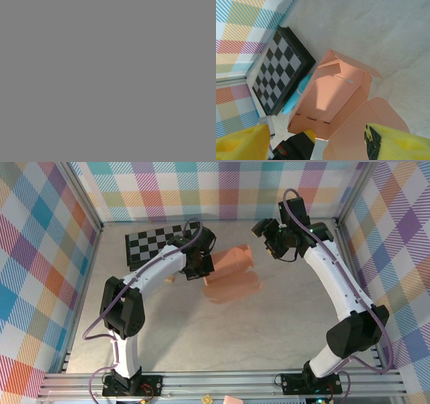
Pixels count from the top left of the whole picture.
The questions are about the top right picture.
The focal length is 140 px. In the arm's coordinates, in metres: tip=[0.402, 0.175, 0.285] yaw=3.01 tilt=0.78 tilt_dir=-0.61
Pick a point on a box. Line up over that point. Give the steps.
Box: at (333, 95)
Going straight down, the gripper lands at: (400, 81)
Offset right in the image ≈ -0.106 m
Offset up in the image ≈ -0.028 m
Image right, in the arm's axes = (cos(yaw), sin(yaw)) = (cos(3.01), sin(3.01)) = (-0.991, 0.131)
Image up, in the arm's axes = (-sin(yaw), cos(yaw)) = (-0.131, -0.991)
Move = offset right × image right + offset up × image up = -0.106 × (-0.991, 0.131) + (-0.028) × (-0.131, -0.991) = (0.109, 0.014) m
Goal = tip + move = (0.402, 0.175) + (0.109, 0.014) = (0.511, 0.189) m
Distance to move = √(0.109² + 0.014²) = 0.110 m
Lined up before moving (within 0.02 m)? 0.110 ≥ 0.02, so no
